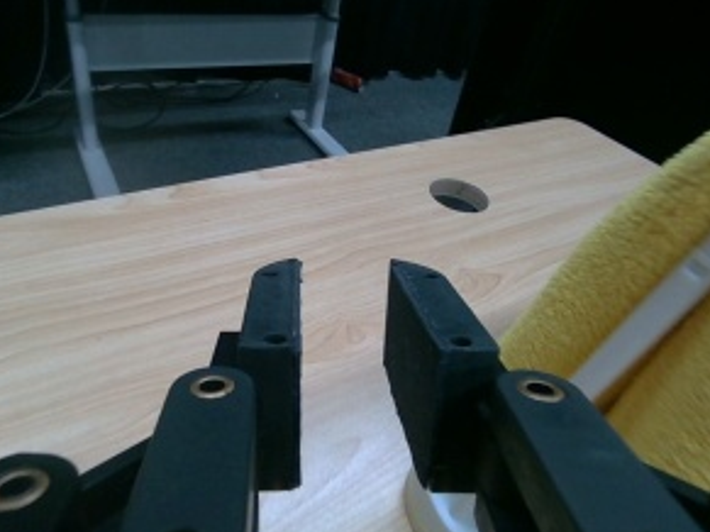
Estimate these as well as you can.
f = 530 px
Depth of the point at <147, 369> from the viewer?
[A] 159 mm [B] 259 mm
[B]
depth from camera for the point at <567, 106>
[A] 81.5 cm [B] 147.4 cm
[B]
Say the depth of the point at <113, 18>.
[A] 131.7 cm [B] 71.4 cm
[A]
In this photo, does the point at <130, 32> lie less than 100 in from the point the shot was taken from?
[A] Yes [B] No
[A]
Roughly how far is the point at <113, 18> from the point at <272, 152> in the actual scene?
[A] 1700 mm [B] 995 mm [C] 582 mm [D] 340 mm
[C]
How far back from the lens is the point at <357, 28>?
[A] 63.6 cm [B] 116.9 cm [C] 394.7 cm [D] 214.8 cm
[D]
